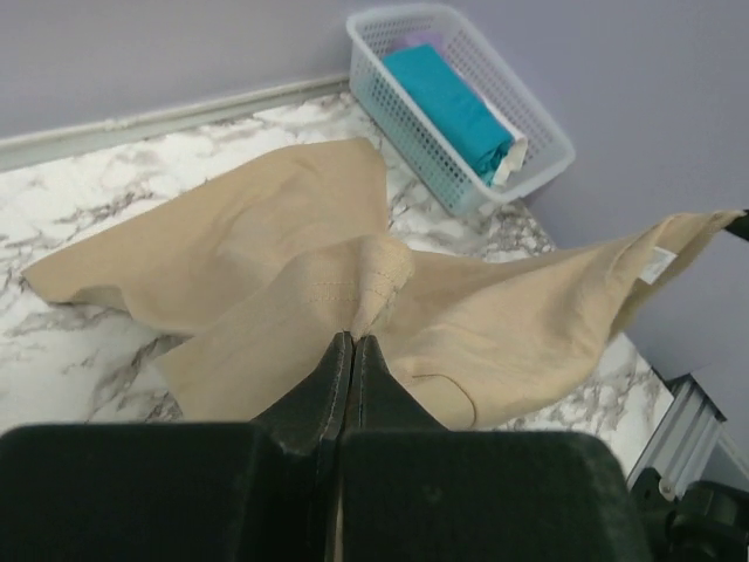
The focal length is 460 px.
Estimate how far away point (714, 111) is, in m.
0.603
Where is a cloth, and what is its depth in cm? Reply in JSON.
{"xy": [435, 87], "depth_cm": 62.5}
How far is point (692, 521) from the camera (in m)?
0.488
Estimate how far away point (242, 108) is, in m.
0.625
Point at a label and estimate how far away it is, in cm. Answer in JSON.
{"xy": [661, 258], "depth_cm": 35.7}
